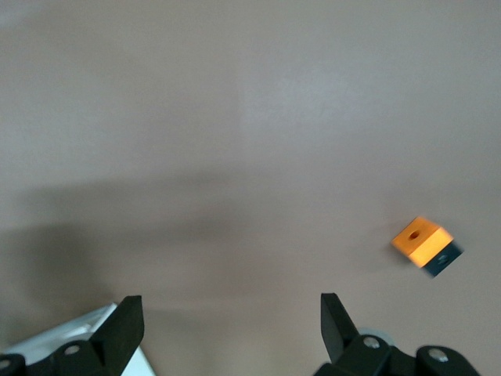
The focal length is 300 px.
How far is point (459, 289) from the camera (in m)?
0.62
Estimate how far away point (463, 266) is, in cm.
60.8
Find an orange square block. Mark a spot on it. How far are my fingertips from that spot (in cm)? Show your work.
Where the fingertips would meet: pixel (232, 299), depth ≈ 16.4 cm
Orange square block: pixel (423, 245), depth ≈ 52.5 cm
Forward = object depth − fingertip depth = 52.5 − 16.4 = 36.1 cm
Right of the fingertips ≈ 31.0 cm
Down from the fingertips ≈ 3.8 cm
Distance = √(forward² + right² + down²) = √(36.1² + 31.0² + 3.8²) = 47.7 cm
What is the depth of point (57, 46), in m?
0.54
